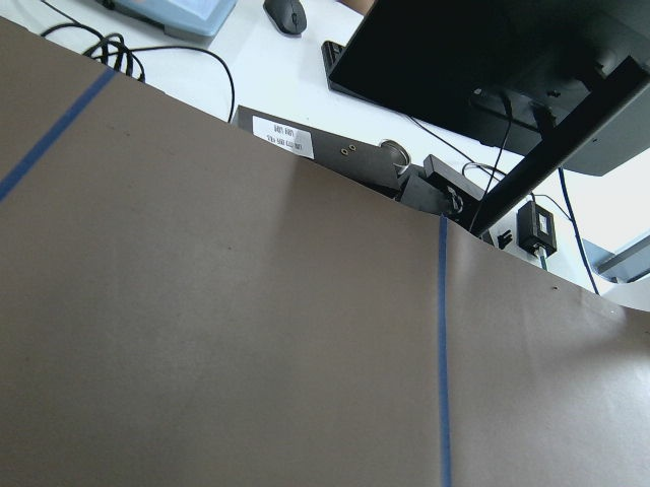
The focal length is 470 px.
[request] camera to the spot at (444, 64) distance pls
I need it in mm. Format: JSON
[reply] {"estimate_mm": 557}
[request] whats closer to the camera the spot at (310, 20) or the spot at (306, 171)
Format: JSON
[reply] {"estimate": "spot at (306, 171)"}
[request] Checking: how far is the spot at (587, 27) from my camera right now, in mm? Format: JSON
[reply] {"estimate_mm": 519}
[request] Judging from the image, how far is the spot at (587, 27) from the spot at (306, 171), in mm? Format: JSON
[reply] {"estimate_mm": 351}
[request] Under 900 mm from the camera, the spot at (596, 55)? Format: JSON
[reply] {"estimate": true}
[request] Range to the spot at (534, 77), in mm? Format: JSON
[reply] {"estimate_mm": 577}
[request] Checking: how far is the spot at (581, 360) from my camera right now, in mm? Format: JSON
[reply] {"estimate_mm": 551}
